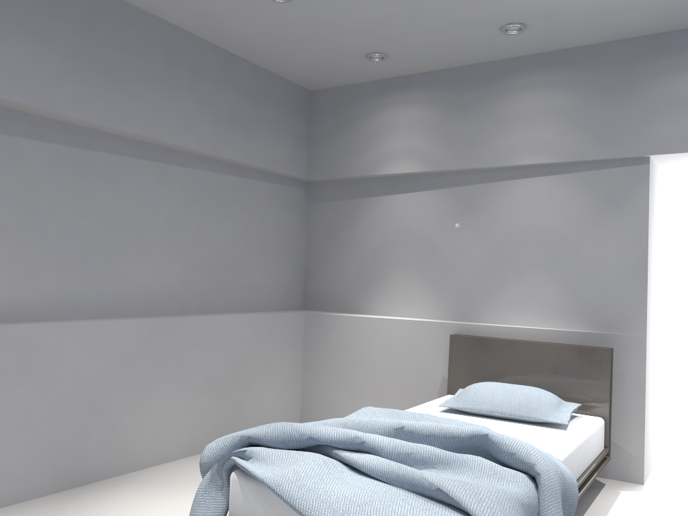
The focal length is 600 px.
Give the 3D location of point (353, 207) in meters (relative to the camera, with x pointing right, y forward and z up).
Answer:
(0.07, 4.87, 0.41)

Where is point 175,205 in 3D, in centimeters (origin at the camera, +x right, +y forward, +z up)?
(-112, 394, 34)

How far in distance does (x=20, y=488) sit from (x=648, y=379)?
11.9 feet

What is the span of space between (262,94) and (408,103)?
1110 mm

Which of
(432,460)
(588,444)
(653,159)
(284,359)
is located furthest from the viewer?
(284,359)

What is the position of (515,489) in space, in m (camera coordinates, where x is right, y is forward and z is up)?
(0.61, 2.12, -0.82)

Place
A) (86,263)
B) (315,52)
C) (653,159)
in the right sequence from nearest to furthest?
(86,263), (653,159), (315,52)

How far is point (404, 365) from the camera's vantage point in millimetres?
4342

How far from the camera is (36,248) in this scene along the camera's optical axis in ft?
10.4

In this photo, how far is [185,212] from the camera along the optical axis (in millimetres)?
4013

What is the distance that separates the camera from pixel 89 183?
11.2ft

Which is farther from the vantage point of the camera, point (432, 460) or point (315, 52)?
point (315, 52)

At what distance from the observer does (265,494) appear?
7.28 feet

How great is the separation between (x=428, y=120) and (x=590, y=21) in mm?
1287

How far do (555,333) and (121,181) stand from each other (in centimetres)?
289

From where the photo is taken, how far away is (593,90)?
12.6 ft

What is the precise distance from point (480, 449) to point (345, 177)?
9.36 ft

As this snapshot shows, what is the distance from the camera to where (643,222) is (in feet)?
12.0

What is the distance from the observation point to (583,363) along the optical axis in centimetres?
361

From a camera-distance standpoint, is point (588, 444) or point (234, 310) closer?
point (588, 444)

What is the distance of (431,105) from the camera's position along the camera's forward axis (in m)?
4.43

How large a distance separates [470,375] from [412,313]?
2.37ft

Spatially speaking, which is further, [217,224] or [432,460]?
[217,224]
